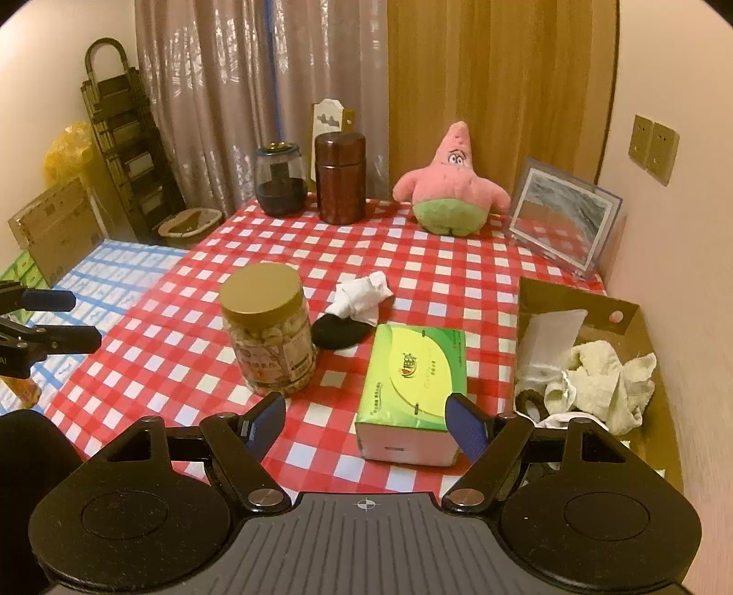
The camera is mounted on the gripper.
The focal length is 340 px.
distance from camera to the pink star plush: 61.3 cm
depth at the cardboard box at pixel (642, 321): 38.7 cm
camera range to the green tissue pack: 31.5 cm
camera-to-pixel (591, 174) distance: 61.7 cm
